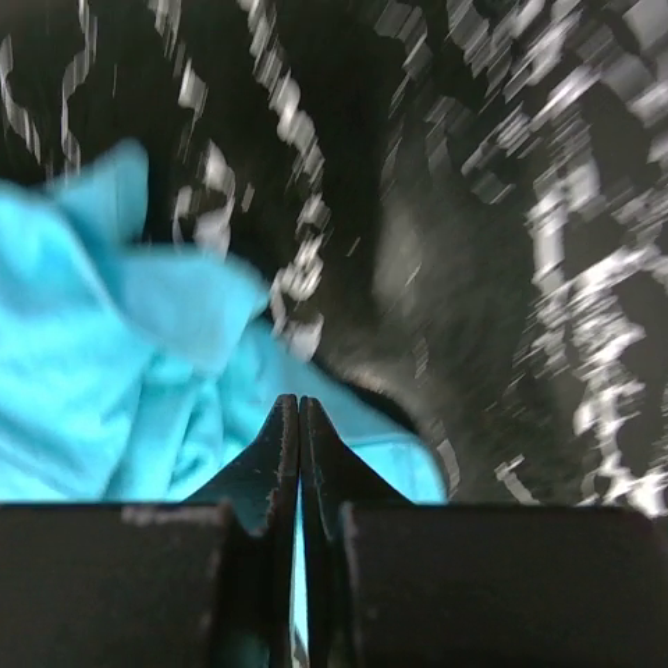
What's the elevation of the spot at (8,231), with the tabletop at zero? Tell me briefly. It's 4.1 cm up.
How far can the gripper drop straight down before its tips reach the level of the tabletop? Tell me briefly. The tips are 10.5 cm up.
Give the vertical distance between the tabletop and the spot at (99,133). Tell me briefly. It's 0.0 cm up.
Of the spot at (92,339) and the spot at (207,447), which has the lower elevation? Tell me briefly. The spot at (207,447) is lower.
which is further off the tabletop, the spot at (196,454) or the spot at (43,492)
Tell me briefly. It's the spot at (43,492).
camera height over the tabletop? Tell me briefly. It's 24.4 cm up.
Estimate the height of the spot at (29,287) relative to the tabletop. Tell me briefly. Its height is 4.5 cm.
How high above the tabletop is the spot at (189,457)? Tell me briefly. It's 2.6 cm up.
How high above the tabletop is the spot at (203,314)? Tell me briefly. It's 4.0 cm up.
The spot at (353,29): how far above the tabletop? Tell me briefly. It's 0.0 cm up.
